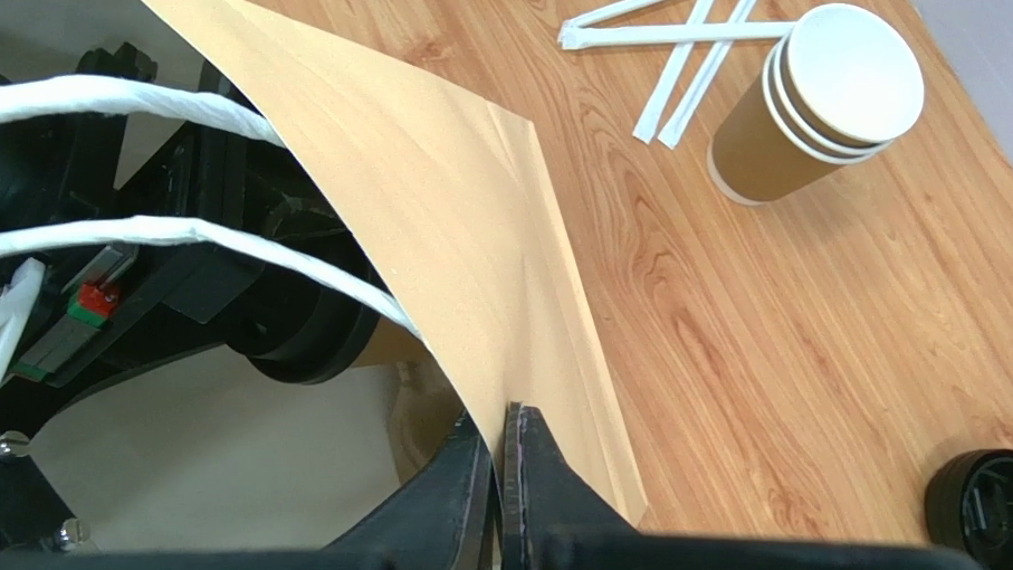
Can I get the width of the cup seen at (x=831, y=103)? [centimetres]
about 7.7 cm

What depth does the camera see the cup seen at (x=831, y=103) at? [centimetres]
about 39.7 cm

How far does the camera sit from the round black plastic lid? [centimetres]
about 46.6 cm

